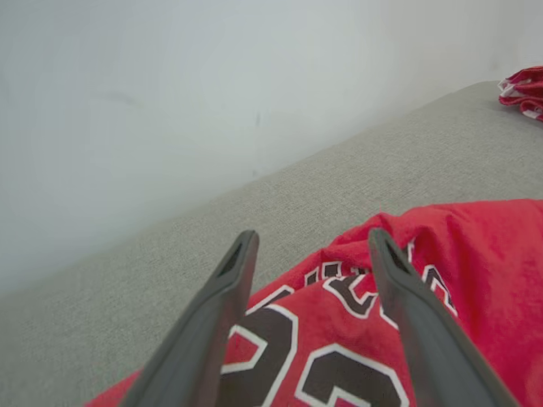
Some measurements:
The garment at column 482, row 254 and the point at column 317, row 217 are 14.0 cm apart.
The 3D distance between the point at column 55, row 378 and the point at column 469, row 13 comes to 88.5 cm.
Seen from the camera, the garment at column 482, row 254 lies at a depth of 12.7 cm.
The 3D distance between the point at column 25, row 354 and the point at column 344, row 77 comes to 55.2 cm.
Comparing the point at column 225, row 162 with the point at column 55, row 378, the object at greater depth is the point at column 225, row 162.
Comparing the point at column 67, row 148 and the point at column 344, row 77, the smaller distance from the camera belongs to the point at column 67, row 148.
